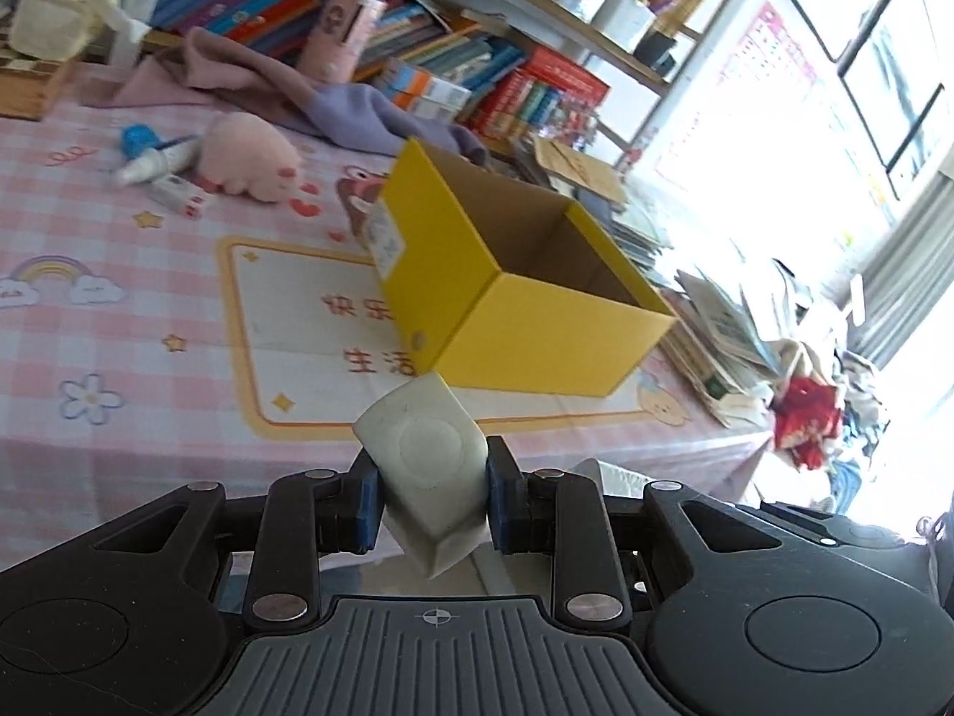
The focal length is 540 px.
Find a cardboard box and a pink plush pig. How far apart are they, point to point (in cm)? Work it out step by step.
Cardboard box: at (507, 286), depth ≈ 37.6 cm
Pink plush pig: at (247, 156), depth ≈ 46.5 cm
Offset in the image plane ≈ 26.2 cm
Depth offset = 46.5 − 37.6 = 8.9 cm
Total distance = √(offset in the image plane² + depth offset²) = √(26.2² + 8.9²) = 27.7 cm
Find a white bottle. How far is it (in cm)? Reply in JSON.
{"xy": [175, 156], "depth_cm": 44.3}
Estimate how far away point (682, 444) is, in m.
0.570
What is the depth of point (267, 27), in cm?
70.7
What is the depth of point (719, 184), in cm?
166.3
